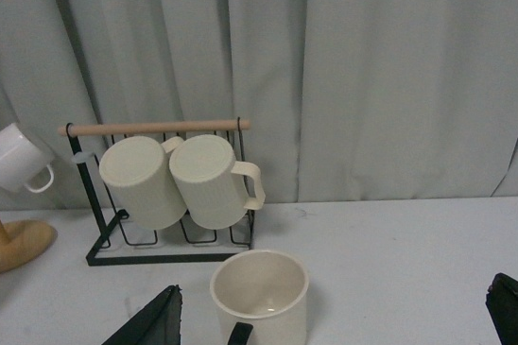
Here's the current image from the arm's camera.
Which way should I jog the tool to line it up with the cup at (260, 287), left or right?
Compared with the jaws, the cup at (260, 287) is off to the left.
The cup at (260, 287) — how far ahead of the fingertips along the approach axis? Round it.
The forward offset of the cup at (260, 287) from the gripper's fingertips along the gripper's axis is 24 centimetres.
